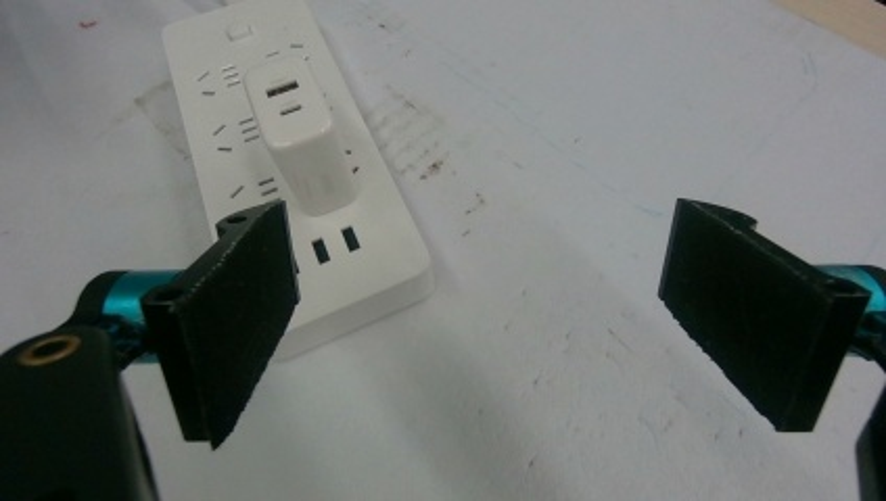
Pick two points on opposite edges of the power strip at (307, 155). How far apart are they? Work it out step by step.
True size ≈ 8.5 cm
Edges: (206, 205), (366, 127)
Size in pixels = sqrt((366 - 206)^2 + (205 - 127)^2) = 178 px
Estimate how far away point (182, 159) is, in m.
0.262
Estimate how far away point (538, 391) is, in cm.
20.2
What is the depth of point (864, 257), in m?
0.225
